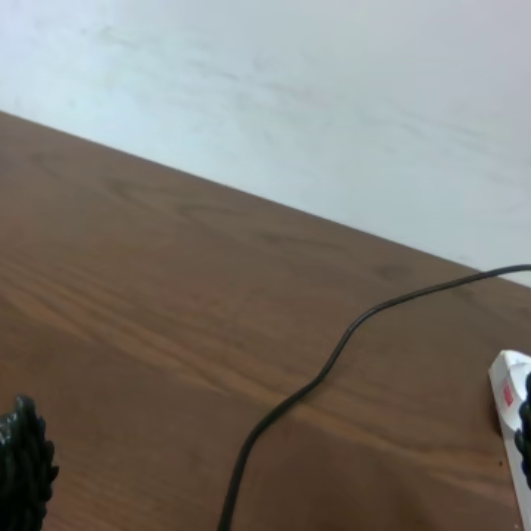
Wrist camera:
- left or right to line up w/ the white power strip?
- The white power strip? right.
- Depth to the white power strip, please. (in inches)
- About 13.2 inches from the camera.
